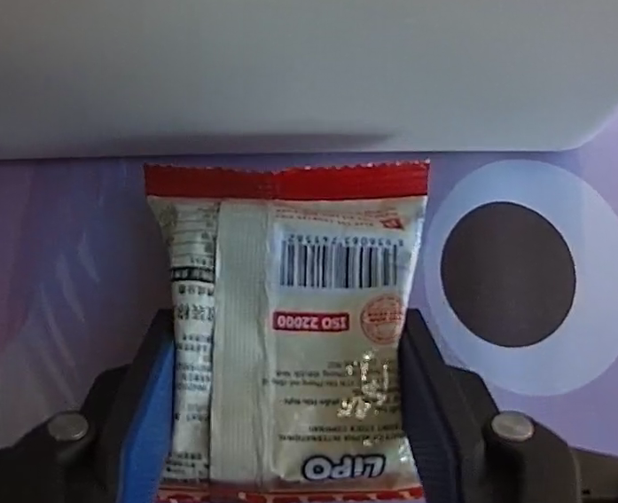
**What distance separates the point at (x=356, y=269) from the camera in mm? Roughly is fine. Write numbers in words.**
One hundred seventeen millimetres

**Let me check the distance from the point at (x=166, y=62) to the point at (x=208, y=121). (Unit: mm) Roughly is fine. Write numbers in words.**
Twenty-eight millimetres

**Camera distance of the point at (x=468, y=15) in mm? Roughly is fine. Write numbers in words.**
Eighty-six millimetres

